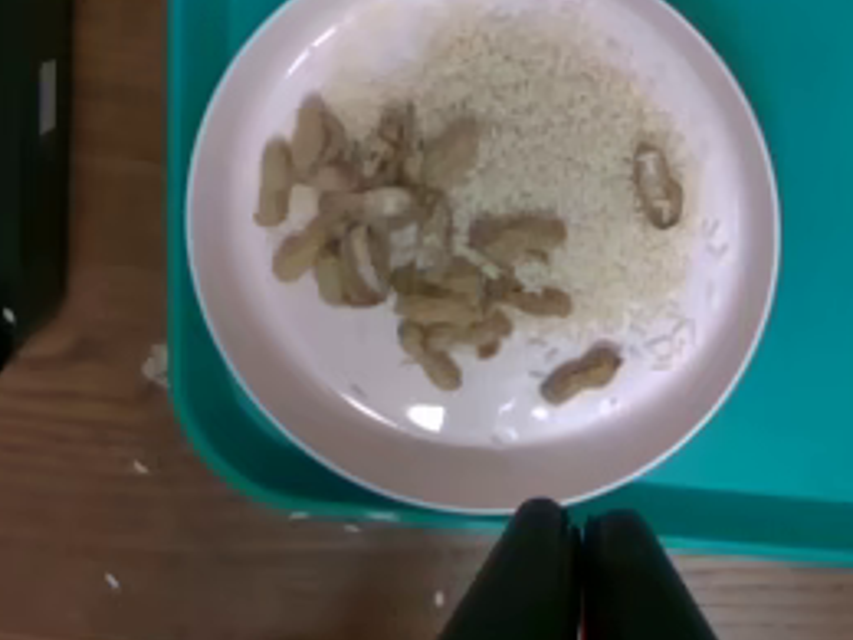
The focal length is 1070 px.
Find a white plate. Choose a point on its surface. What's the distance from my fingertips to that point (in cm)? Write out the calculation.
Where the fingertips would meet: at (574, 554), depth ≈ 9.5 cm
White plate: at (474, 451), depth ≈ 36.3 cm
Ahead = object depth − fingertip depth = 36.3 − 9.5 = 26.8 cm
Right of the fingertips ≈ -3.7 cm
Down from the fingertips ≈ 5.9 cm
Straight-line distance = √(ahead² + right² + down²) = √(26.8² + (-3.7)² + 5.9²) = 27.7 cm
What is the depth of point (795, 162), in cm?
34.6
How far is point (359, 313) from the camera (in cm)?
35.7
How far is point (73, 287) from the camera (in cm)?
36.6
